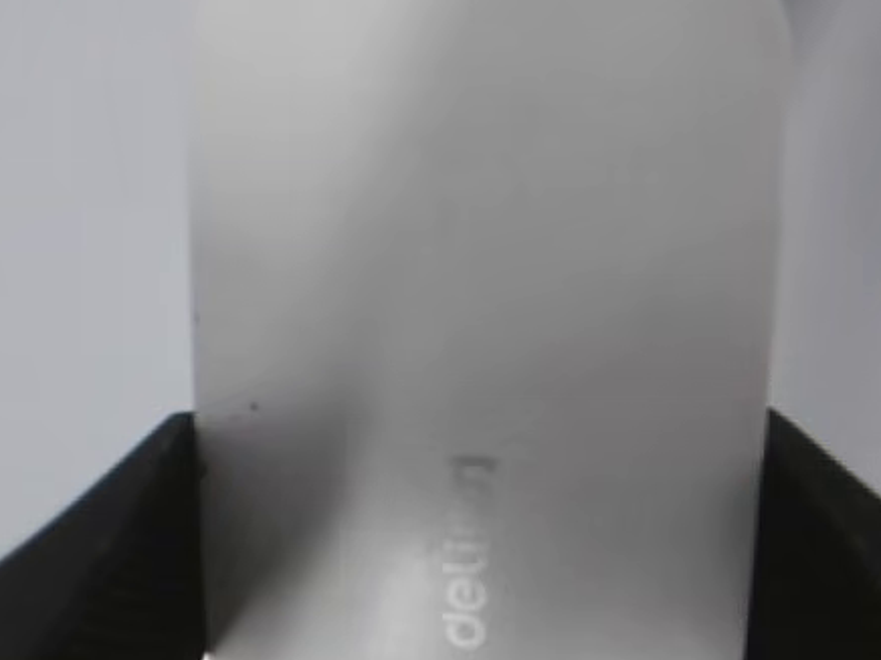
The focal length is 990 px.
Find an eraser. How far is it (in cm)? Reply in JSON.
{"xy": [483, 325], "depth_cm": 10.6}
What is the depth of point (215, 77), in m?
0.10
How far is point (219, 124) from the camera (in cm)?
10.5
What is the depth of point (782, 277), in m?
0.23
